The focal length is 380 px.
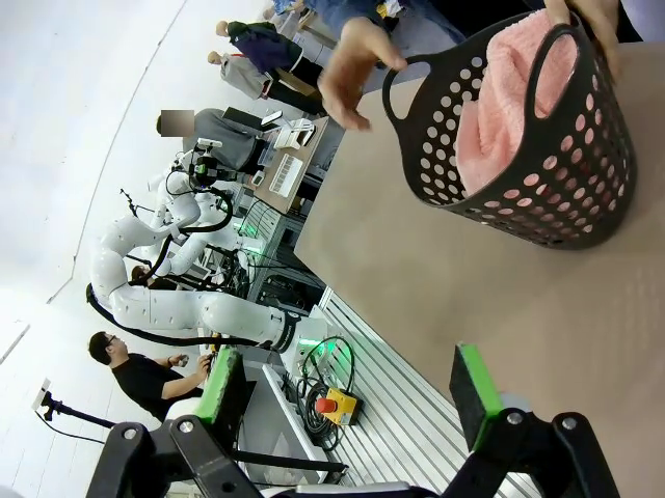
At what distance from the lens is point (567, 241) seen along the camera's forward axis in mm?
370

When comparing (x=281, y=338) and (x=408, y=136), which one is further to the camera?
(x=281, y=338)

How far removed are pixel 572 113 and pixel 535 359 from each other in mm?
297

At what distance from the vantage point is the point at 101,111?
308.6 centimetres

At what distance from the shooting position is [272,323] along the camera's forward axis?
106.1cm

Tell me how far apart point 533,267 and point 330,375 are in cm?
74.7

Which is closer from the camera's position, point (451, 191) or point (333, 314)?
point (451, 191)

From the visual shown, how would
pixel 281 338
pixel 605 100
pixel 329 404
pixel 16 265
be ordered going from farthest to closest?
pixel 16 265
pixel 281 338
pixel 329 404
pixel 605 100

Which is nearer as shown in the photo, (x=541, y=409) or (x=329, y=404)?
(x=541, y=409)

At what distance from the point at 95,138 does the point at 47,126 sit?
58.8 cm

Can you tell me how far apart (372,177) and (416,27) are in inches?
124.58

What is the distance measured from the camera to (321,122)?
2036 mm

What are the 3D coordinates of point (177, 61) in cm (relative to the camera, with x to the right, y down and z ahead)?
(-160.4, -199.1, 324.9)

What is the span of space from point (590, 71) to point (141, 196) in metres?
3.97

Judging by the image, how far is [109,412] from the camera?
2264mm

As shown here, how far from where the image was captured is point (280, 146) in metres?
2.40

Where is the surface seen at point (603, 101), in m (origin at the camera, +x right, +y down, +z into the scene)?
(0.224, -0.129, 0.235)

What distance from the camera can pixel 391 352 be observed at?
34.02 inches

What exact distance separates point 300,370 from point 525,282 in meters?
0.80

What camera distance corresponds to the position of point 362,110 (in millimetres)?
1165

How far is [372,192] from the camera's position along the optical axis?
2.995 feet

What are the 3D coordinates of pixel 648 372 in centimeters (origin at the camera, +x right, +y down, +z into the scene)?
(31.7, 11.8, 26.7)

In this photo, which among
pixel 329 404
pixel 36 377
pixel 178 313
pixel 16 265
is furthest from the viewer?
pixel 16 265
